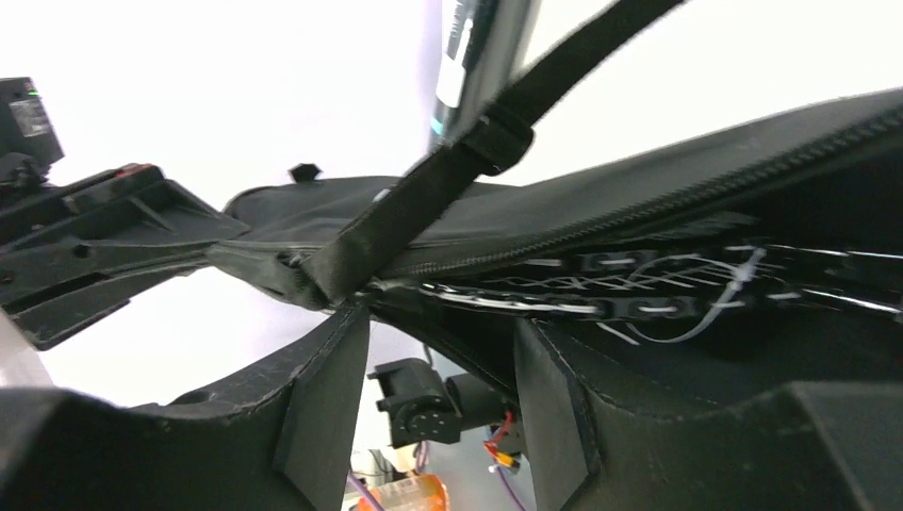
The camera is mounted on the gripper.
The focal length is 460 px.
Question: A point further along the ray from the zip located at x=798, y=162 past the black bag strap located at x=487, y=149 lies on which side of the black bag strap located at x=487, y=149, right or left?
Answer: left

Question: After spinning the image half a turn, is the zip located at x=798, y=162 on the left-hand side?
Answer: yes

